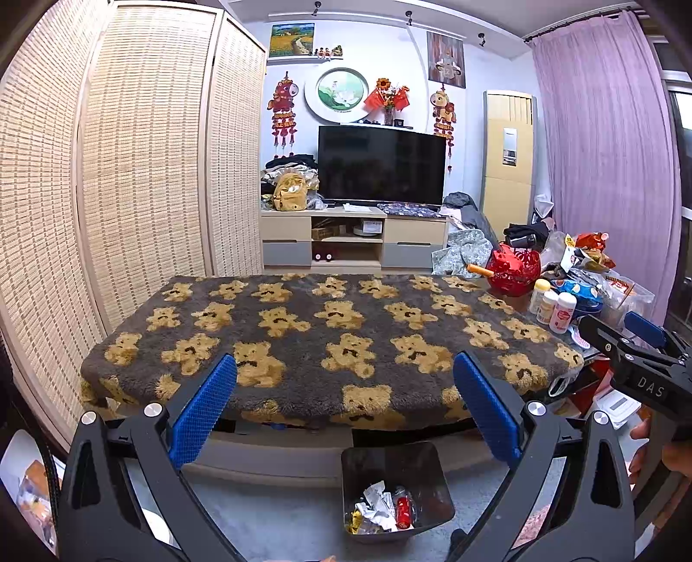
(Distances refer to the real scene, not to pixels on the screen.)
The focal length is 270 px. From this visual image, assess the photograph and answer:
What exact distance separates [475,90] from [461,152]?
2.346 ft

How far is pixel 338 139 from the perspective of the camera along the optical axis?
6.342ft

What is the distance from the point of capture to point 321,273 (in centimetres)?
192.8

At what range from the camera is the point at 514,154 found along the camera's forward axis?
1694 millimetres

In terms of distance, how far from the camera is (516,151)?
1676 millimetres

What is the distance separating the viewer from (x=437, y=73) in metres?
1.833

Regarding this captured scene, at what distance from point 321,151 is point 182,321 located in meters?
1.801

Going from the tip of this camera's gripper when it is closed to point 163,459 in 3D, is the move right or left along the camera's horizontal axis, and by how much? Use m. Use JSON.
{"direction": "left", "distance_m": 0.048}

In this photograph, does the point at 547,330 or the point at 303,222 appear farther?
the point at 303,222

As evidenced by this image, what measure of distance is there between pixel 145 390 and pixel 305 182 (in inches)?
71.61

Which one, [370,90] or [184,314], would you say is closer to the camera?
[184,314]

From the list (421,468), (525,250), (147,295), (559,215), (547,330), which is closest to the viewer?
(421,468)

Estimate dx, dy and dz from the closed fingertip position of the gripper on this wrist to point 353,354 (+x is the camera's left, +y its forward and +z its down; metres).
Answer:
(-0.012, 0.362, 0.109)

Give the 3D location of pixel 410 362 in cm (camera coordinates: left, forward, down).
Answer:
(-11.8, 46.9, 15.6)

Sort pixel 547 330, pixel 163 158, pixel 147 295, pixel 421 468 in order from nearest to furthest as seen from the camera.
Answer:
pixel 421 468 < pixel 547 330 < pixel 163 158 < pixel 147 295

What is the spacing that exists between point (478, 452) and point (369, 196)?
193.3 centimetres

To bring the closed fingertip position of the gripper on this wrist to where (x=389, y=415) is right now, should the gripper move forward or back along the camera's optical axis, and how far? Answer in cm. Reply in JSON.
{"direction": "forward", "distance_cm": 25.7}

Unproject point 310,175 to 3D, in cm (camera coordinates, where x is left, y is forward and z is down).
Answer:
(28.4, 193.5, -79.3)

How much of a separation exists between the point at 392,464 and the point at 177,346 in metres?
0.515

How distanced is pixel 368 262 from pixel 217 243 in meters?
1.211

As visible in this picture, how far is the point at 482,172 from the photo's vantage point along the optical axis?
210.9cm

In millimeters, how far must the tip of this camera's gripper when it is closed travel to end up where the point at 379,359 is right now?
370

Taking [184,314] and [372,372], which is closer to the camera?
[372,372]

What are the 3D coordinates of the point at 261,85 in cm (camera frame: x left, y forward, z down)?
(44.4, 106.8, -100.7)

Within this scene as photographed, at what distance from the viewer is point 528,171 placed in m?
1.667

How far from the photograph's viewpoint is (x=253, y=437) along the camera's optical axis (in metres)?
0.453

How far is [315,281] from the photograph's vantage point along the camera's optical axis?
81.3 cm
